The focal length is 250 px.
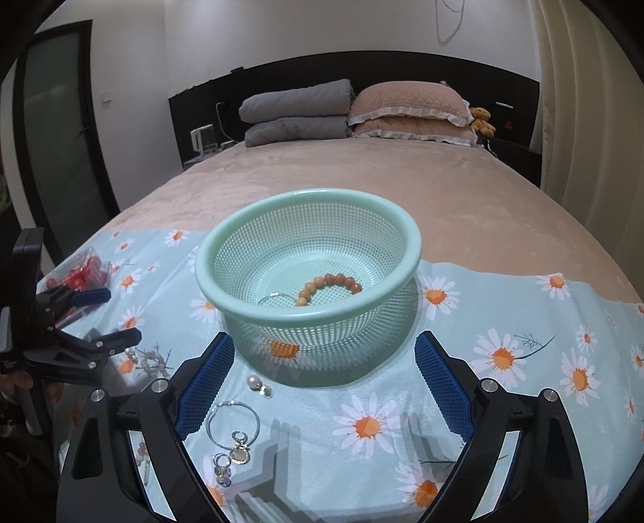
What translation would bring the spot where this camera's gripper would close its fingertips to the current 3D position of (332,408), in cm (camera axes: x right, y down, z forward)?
(0.8, 7.3, 4.0)

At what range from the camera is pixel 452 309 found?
217mm

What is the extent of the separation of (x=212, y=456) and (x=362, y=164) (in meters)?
0.713

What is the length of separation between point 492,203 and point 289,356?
0.486 metres

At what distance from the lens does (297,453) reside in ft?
0.461

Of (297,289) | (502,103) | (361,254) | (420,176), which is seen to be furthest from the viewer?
(502,103)

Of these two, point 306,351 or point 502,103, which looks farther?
point 502,103

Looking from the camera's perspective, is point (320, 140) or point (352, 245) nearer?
point (352, 245)

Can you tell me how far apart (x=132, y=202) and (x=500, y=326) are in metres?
2.234

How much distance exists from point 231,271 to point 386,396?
0.198 metres

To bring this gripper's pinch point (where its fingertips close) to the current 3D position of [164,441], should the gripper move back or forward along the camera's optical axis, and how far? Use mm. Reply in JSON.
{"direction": "back", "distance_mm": 84}

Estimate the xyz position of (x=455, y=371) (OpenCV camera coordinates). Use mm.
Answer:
(52, 41, 80)

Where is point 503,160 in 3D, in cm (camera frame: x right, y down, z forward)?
(105.6, -61.9, 104.5)

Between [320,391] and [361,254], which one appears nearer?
[320,391]

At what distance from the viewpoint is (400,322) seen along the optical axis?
220mm

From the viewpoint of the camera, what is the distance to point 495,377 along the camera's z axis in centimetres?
15.5

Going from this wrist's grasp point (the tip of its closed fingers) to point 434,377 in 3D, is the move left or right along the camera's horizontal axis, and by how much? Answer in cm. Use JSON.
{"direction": "right", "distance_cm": 4.8}

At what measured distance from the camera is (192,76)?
57.04 inches

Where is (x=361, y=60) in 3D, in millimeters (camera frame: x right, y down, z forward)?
(264, -1344, 1173)

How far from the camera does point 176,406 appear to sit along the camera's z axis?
63mm

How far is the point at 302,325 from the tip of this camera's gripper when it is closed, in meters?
0.021

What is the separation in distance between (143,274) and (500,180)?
34.39 inches

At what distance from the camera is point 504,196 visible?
0.448 m

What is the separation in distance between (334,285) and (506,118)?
179.6 centimetres

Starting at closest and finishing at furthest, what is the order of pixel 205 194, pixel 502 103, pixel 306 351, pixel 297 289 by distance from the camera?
pixel 306 351
pixel 297 289
pixel 205 194
pixel 502 103

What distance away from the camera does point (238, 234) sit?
273 mm

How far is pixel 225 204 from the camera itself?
0.499 meters
